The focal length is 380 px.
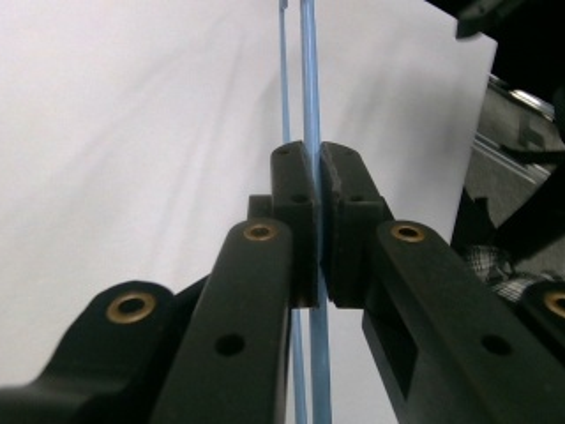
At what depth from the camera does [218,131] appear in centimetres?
31.1

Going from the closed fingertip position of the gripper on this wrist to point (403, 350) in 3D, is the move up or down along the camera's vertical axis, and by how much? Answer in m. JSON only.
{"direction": "down", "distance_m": 0.032}

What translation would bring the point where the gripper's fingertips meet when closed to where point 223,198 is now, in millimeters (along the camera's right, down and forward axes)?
(-50, -5, 178)

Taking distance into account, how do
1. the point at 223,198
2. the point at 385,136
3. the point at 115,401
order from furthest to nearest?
the point at 385,136, the point at 223,198, the point at 115,401

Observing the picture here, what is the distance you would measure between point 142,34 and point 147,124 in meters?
0.098

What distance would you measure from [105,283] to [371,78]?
1.027ft

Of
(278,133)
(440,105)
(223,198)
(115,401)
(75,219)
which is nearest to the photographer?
(115,401)

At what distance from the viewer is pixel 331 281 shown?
0.311ft

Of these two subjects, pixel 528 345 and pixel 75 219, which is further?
pixel 75 219

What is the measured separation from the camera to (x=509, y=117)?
5.076ft

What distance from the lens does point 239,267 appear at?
71mm

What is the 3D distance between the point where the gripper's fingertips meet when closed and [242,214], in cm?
17.9

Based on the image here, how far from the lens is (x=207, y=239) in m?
0.267

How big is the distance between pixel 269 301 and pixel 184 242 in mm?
209

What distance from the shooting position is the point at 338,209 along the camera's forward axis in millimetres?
88

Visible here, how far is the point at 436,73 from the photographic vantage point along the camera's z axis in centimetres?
42.9

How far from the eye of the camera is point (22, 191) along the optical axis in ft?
0.810

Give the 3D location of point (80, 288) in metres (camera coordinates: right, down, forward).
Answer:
(-0.121, 0.046, 0.231)

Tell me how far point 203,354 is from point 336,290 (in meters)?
0.047

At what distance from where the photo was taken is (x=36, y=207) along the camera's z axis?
245 millimetres

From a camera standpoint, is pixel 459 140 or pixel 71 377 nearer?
pixel 71 377

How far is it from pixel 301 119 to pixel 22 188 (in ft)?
0.710

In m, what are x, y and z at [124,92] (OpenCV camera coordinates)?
(-0.124, -0.094, 0.302)

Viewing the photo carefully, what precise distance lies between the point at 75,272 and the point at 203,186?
102 millimetres

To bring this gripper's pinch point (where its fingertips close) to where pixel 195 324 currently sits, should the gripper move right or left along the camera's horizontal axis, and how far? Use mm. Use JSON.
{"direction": "left", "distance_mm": 20}

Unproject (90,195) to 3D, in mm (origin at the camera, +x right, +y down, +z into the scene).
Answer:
(-128, -11, 258)

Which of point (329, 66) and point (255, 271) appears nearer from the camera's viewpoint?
point (255, 271)
